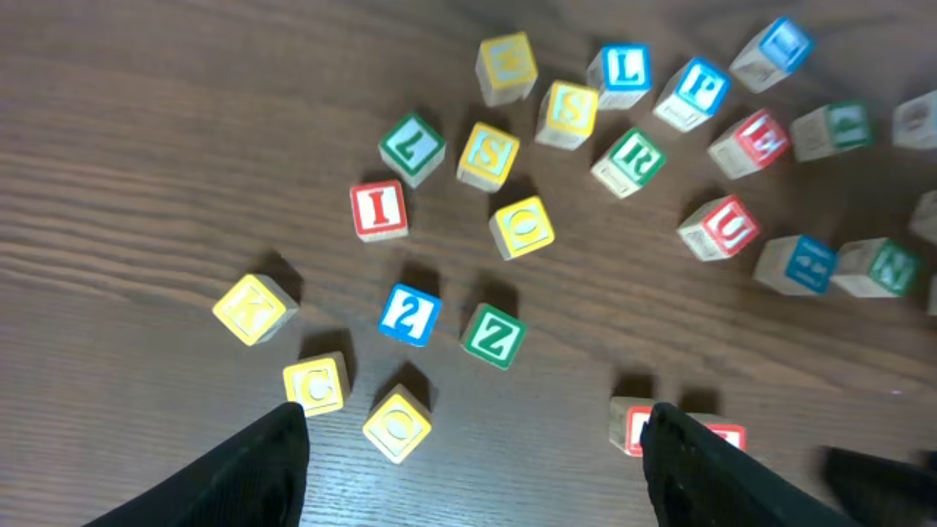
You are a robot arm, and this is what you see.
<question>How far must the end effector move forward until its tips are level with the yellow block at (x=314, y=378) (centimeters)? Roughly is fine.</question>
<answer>14</answer>
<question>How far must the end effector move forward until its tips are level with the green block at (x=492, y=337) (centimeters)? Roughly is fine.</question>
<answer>16</answer>
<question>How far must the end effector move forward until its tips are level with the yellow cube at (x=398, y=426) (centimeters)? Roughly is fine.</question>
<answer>13</answer>
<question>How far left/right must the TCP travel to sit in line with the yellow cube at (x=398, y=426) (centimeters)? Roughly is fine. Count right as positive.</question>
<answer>-4</answer>
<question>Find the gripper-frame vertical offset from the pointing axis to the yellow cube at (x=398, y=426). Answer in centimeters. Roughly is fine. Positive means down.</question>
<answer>13</answer>
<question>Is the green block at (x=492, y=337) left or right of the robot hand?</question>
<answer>right</answer>
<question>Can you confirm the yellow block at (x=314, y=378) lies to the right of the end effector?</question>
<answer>No.</answer>
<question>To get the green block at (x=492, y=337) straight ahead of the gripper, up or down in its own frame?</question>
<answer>down</answer>
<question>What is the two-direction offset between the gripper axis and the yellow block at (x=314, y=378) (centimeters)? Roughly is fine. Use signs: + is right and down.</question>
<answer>(-9, 10)</answer>
